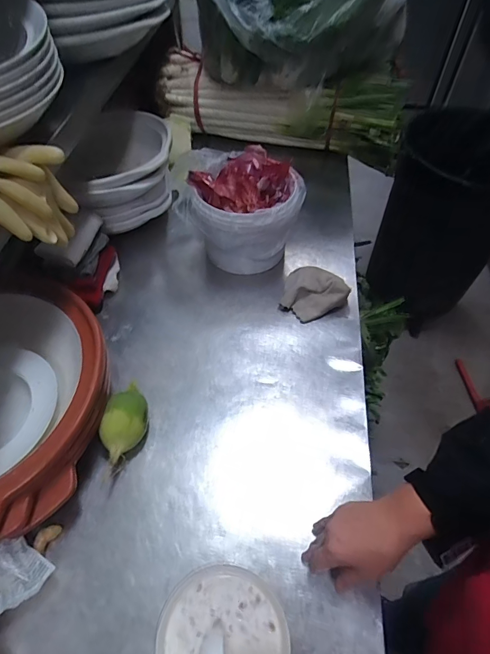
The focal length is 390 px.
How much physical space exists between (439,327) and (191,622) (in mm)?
1593

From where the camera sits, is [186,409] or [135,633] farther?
[186,409]

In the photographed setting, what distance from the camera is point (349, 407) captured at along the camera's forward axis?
2.112 ft

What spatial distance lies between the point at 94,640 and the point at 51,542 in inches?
5.14

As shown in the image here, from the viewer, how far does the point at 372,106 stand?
0.964m

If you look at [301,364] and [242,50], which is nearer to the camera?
[301,364]

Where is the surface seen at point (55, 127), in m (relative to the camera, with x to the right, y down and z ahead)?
(-0.297, -0.311, 0.611)

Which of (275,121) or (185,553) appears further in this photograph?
(275,121)

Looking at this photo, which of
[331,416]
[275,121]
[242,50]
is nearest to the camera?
[331,416]

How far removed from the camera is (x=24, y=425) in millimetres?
535

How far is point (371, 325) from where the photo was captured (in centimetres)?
97.2

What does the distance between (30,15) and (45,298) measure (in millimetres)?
385

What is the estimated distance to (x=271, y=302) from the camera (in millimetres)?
783

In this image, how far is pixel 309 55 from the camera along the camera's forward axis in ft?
2.744

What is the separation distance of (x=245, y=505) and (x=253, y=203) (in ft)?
1.654

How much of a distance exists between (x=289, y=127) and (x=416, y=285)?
789 millimetres

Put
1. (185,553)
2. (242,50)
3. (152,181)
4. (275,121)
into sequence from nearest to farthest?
(185,553) < (152,181) < (242,50) < (275,121)

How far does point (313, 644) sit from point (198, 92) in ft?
3.804

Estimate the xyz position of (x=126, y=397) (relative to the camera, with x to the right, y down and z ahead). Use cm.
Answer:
(-18.0, 10.6, 59.9)

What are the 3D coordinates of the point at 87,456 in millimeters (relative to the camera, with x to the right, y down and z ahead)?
(-238, 195, 594)

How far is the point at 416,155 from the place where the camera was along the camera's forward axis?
3.960 ft

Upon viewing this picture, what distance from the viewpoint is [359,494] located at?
56.2 centimetres

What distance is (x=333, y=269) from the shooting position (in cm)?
82.0
